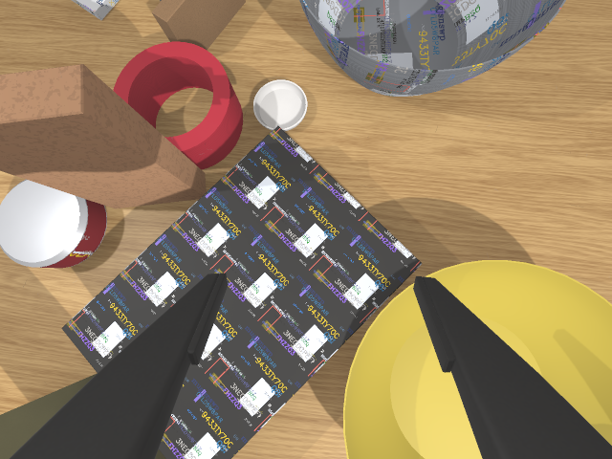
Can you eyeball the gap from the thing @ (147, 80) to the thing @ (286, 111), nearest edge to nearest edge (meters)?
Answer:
0.013 metres
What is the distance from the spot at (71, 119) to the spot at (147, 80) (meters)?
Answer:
0.171 metres
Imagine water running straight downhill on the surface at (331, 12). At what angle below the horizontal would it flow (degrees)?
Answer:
61 degrees
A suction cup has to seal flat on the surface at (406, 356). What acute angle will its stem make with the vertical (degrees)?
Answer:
0 degrees
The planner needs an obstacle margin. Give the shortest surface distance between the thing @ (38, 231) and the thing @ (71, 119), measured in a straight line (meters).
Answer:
0.007 metres
